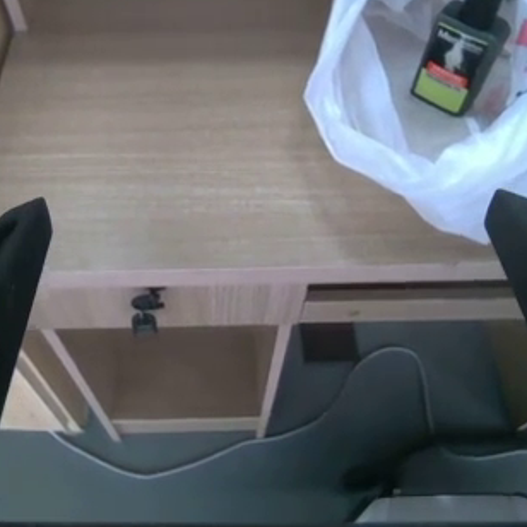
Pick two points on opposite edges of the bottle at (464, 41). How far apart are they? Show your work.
True size ≈ 6.3 cm
Edges: (434, 26), (495, 56)
Size in the image = √((495 - 434)² + (56 - 26)²) = 68 px
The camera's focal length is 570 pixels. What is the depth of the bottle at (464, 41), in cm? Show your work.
Depth = focal length × true size / size in the image = 570 × 6.3 / 68 = 52.8 cm
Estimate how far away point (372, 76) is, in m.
0.564
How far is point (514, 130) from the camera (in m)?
0.444
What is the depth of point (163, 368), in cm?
105.6
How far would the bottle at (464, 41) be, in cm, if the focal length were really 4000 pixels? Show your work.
Depth = focal length × true size / size in the image = 4000 × 6.3 / 68 = 370.6 cm
